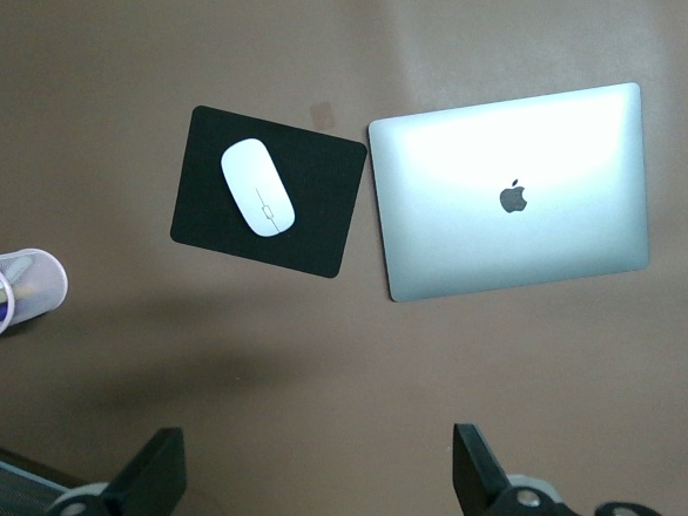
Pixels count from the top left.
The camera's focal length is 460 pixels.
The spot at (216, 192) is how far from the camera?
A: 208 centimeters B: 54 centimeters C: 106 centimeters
B

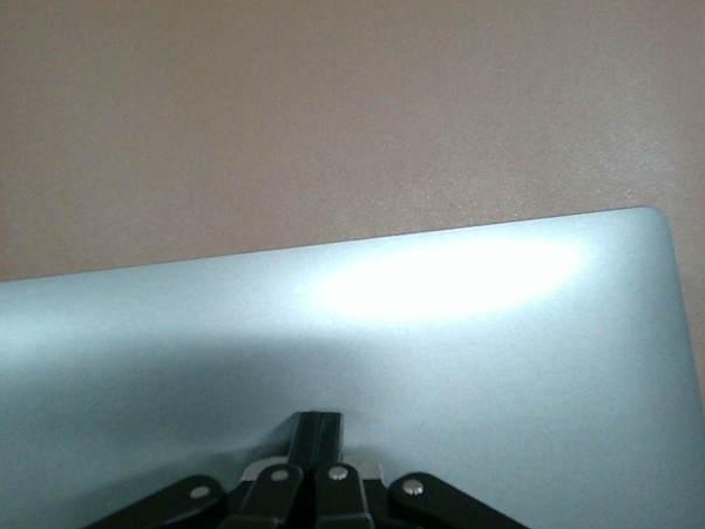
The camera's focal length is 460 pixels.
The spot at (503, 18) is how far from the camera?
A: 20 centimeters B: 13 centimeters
A

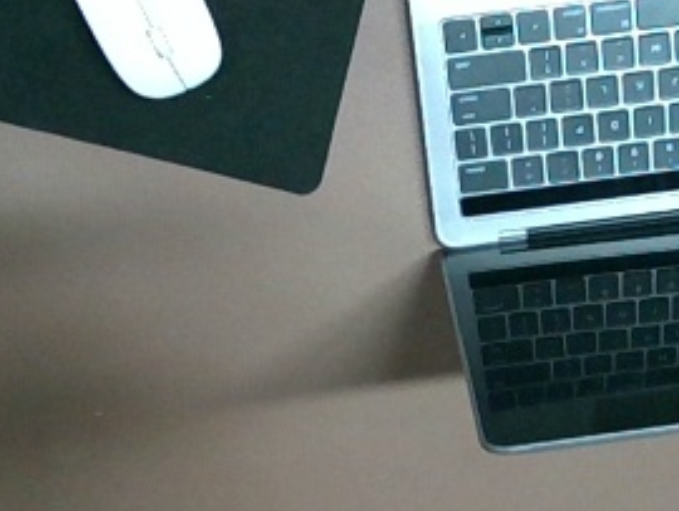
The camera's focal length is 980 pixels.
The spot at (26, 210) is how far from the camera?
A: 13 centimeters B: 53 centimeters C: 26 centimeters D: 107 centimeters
B

